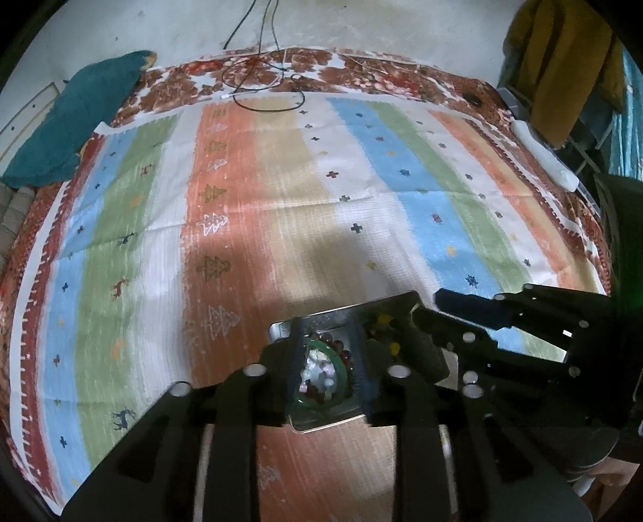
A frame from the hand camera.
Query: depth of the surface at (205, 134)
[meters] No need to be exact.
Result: 0.40 metres
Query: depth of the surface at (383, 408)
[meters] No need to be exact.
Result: 0.06 metres
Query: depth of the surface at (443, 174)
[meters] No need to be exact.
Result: 0.44 metres
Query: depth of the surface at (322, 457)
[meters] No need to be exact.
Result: 0.18 metres
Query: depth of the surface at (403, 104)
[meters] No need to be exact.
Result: 0.62 metres
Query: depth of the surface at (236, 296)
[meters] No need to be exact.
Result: 0.25 metres
